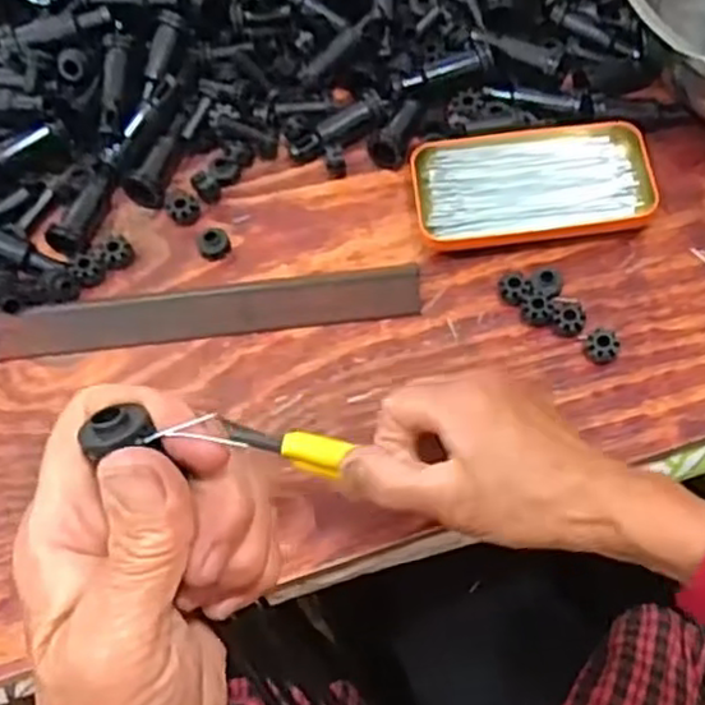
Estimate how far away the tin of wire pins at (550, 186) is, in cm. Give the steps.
Edge pixels: (414, 201), (653, 170)
True span ≈ 14.9 cm
Span in pixels = √((653 - 414)² + (201 - 170)²) = 241 px
Focal length ≈ 840 px
Distance = focal length · true span / span in pixels = 840 · 14.9 / 241 = 51.9 cm
